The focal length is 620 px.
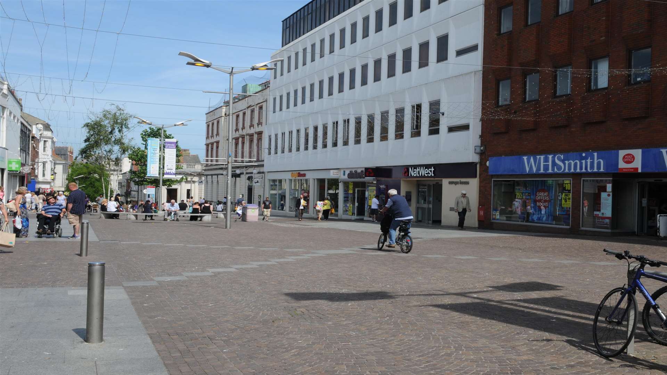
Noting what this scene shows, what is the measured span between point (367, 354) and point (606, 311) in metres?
2.32

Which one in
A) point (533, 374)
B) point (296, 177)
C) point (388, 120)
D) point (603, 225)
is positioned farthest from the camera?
point (296, 177)

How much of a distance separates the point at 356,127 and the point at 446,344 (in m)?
35.5

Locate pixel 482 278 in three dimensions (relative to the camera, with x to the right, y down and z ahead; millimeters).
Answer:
(2770, 1693, 11469)

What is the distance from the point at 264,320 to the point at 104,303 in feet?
7.41

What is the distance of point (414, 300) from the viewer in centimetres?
895

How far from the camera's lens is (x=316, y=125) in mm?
47438

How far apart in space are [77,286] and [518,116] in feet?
70.9

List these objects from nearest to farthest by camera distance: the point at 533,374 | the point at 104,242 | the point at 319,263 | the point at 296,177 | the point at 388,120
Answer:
the point at 533,374 → the point at 319,263 → the point at 104,242 → the point at 388,120 → the point at 296,177

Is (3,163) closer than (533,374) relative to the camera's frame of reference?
No

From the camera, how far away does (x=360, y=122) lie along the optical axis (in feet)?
134

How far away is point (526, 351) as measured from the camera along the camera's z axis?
6.08 m

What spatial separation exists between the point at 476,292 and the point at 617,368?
172 inches

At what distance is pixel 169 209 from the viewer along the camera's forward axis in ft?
119

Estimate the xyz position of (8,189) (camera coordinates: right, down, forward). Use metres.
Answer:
(-24.52, 0.12, 46.62)

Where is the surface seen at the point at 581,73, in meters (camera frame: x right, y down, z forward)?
(9.57, -4.41, 23.86)

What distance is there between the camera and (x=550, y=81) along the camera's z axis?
2539 centimetres

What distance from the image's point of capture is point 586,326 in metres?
7.32

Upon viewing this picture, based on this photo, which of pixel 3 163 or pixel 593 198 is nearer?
pixel 593 198

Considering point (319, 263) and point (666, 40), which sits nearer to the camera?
point (319, 263)

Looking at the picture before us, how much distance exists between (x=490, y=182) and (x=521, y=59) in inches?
229

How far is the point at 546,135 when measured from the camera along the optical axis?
2561 cm

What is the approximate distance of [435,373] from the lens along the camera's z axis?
5.29m
